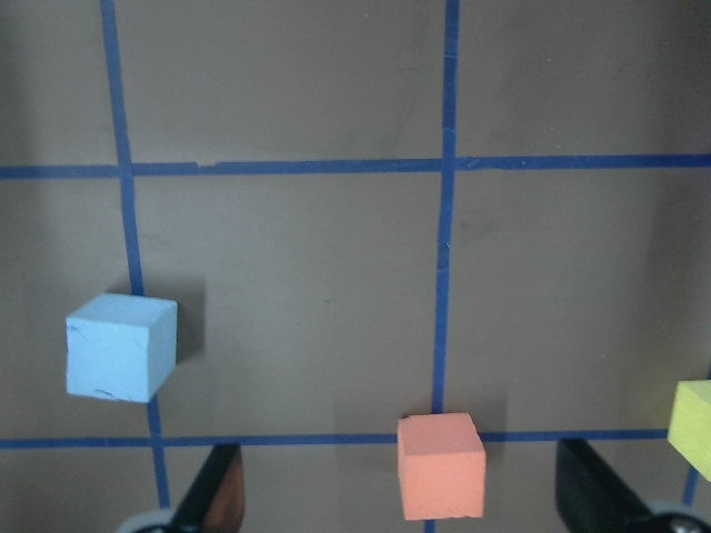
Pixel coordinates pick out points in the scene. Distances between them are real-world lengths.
How far would I have to move to get from point x=570, y=195 to point x=281, y=498 in a straight line? Answer in a sentence. -> That's roughly 0.364 m.
Where along the depth axis is point x=593, y=243, counting from the camera? Tell me briefly. -> Roughly 0.413 m.
How much farther from the viewer is point x=176, y=462 than point x=570, y=195? Answer in a sentence. -> The gap is 0.062 m.
Work out how far point x=328, y=294 is from point x=198, y=368. Tell me briefly. -> approx 0.129 m
